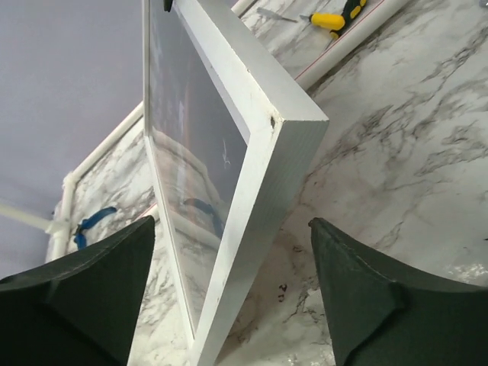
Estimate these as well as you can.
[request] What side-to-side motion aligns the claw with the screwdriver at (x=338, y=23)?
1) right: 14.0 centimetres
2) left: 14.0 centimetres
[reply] 1
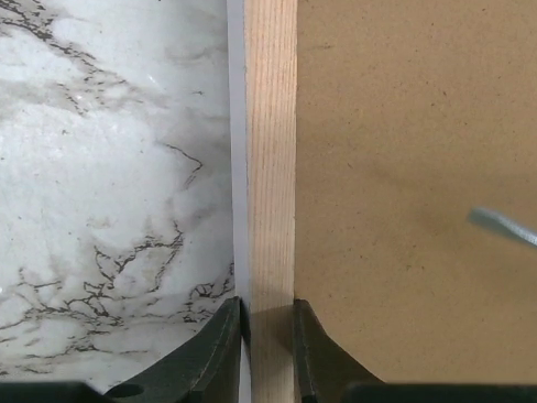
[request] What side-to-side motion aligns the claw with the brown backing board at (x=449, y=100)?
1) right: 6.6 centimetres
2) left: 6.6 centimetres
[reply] 1
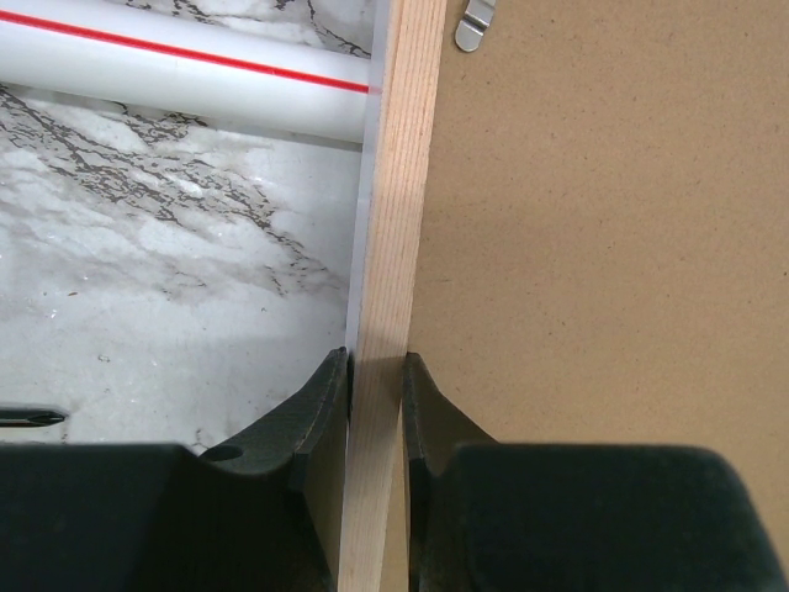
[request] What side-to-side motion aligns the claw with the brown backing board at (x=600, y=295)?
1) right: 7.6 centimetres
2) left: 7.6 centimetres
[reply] 1
